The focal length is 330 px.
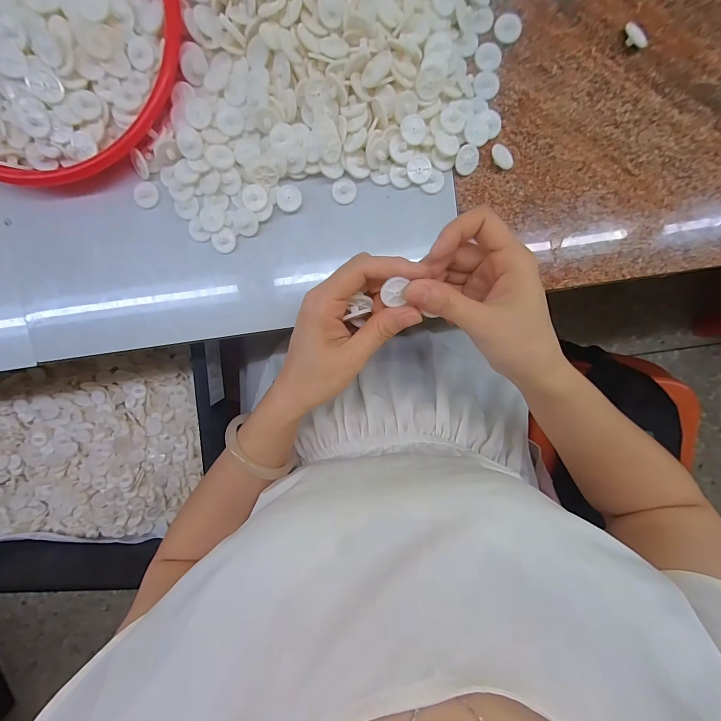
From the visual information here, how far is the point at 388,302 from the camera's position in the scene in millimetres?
229

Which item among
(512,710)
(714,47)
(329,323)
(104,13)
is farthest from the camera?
(714,47)

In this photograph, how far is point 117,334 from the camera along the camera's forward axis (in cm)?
31.7

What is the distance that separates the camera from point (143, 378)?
0.49 m

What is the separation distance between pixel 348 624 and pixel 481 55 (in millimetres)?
417

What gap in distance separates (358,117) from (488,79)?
0.382 feet

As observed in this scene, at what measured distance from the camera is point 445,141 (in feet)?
0.91

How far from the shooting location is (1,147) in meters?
0.27

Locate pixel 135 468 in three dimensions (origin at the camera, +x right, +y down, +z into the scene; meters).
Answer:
(-0.330, 0.158, 0.490)

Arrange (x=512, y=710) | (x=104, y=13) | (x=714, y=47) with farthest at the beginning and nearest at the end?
(x=714, y=47), (x=104, y=13), (x=512, y=710)

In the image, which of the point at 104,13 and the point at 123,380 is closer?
the point at 104,13

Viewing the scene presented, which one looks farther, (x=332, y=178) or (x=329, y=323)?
(x=332, y=178)

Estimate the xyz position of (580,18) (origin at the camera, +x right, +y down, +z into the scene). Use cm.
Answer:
(18.5, -28.6, 28.0)

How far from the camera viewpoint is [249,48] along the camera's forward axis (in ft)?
0.86

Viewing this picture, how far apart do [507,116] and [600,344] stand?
3.305ft

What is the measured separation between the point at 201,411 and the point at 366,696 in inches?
13.34

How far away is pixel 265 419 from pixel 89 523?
1.540ft

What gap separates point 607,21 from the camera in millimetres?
280

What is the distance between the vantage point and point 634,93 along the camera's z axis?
285 millimetres

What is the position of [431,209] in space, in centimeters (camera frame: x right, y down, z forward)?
(6.3, -13.4, 29.7)

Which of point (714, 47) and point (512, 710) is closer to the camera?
point (512, 710)

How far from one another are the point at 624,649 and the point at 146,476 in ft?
1.82

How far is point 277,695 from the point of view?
149 millimetres
